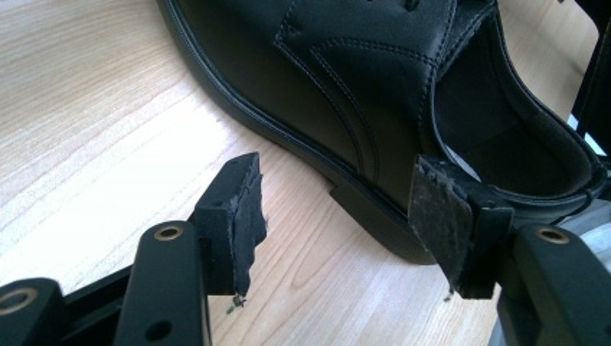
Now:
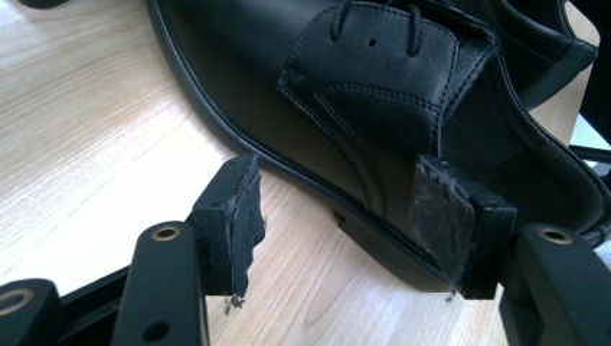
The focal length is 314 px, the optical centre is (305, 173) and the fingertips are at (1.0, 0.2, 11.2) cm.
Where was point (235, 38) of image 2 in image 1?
out of view
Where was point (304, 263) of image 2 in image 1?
[294, 227]
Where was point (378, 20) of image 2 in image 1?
out of view
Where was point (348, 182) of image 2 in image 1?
[341, 144]
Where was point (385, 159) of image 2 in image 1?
[379, 115]
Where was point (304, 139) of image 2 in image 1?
[299, 97]
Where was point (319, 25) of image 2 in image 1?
out of view
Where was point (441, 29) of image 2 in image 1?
out of view
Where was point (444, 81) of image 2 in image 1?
[441, 35]
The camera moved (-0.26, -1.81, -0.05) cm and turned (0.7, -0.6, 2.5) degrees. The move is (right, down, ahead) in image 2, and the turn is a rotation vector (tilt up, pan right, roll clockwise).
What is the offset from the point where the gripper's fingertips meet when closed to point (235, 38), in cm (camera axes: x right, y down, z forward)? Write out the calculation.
Match in image 1: out of view, so can't triangulate
Depth ≈ 15.3 cm
Right of the camera = (x - centre x) * depth / focal length = (235 - 305) * 15.3 / 314 = -3.4 cm
Down from the camera = (y - centre y) * depth / focal length = (38 - 173) * 15.3 / 314 = -6.6 cm
Offset = (right, down, depth) - fingertips = (-3.4, -6.6, 15.3) - (1.0, 0.2, 11.2) = (-4.4, -6.8, 4.1) cm
Would closing now pinch that exact spot? no
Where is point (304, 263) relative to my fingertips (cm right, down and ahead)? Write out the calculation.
Match in image 1: (294, 227)
Lens distortion: small
Without the rotation = (294, 227) rotated by (-0.7, 0.6, -2.5) degrees = (300, 231)
Shift in y = 231 - 263 = -32 px
Pixels from centre = 231 - 173 = 58 px
Depth = (focal length * move down - pixels from centre * move ahead) / shift = (314 * (-1.81) - 58 * (-0.05)) / (-32) = (-568.34 - (-2.9)) / (-32) = -565.44 / (-32) = 17.7 cm
Right of the camera = (x - centre x) * depth / focal length = (304 - 305) * 17.7 / 314 = -0.1 cm
Down from the camera = (y - centre y) * depth / focal length = (263 - 173) * 17.7 / 314 = 5.1 cm
Offset = (right, down, depth) - fingertips = (-0.1, 5.1, 17.7) - (1.0, 0.2, 11.2) = (-1.1, 4.9, 6.5) cm
Would closing now pinch that exact spot? no
